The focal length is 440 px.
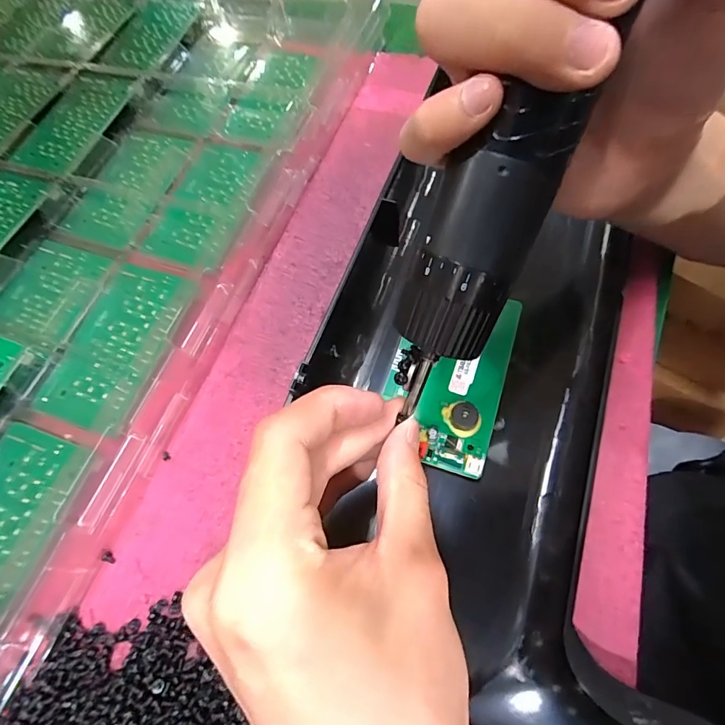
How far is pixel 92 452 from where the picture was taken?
0.24 meters

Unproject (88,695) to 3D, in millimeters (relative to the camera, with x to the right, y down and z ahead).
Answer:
(-121, 147, 194)

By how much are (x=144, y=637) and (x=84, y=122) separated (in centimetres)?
36.4

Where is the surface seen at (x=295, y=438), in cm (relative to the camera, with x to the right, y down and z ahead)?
(-1.9, 2.2, 12.8)

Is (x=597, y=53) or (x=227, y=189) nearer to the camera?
(x=597, y=53)

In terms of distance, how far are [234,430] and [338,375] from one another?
66 millimetres

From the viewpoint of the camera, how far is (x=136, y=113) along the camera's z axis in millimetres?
353

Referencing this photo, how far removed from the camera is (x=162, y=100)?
0.36 metres

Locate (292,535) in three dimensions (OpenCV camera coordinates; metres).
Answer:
(-0.017, 0.043, 0.109)

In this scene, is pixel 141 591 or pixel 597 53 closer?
pixel 597 53

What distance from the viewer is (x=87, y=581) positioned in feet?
0.71

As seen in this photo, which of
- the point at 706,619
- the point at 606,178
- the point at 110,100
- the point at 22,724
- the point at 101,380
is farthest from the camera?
the point at 110,100

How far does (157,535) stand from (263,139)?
0.28m

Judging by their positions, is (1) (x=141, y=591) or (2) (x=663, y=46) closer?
(2) (x=663, y=46)

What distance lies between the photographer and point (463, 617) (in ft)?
1.08

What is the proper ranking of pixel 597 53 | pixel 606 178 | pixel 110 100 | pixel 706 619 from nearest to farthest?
pixel 597 53
pixel 606 178
pixel 706 619
pixel 110 100

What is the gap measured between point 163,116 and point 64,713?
1.276ft

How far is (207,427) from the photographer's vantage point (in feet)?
0.82

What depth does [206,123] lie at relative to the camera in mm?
350

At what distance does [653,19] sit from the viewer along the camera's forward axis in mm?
123

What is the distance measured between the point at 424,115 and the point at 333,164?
9.00 inches

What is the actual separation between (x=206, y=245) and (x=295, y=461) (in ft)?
0.72

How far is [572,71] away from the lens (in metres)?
0.11
